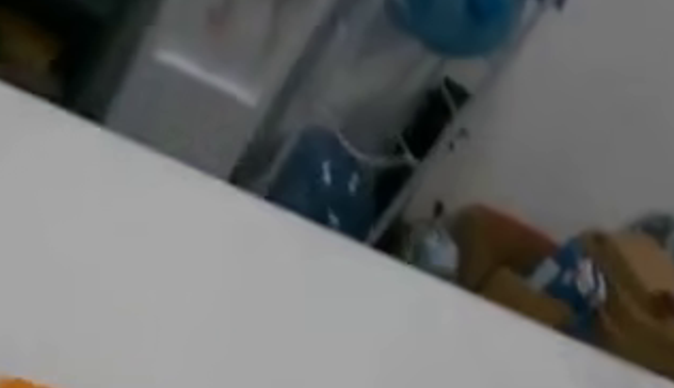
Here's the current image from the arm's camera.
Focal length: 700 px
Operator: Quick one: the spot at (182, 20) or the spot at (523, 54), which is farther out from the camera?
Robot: The spot at (523, 54)
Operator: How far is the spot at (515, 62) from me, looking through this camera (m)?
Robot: 2.03 m
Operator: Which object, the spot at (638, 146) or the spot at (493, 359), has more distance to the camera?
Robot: The spot at (638, 146)
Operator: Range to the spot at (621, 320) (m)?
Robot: 2.09 m
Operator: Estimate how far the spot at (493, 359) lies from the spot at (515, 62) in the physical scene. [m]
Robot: 1.58 m
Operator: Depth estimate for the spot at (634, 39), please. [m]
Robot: 2.03 m
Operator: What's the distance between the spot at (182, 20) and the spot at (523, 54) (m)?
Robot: 1.01 m
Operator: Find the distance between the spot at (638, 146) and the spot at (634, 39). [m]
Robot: 0.38 m
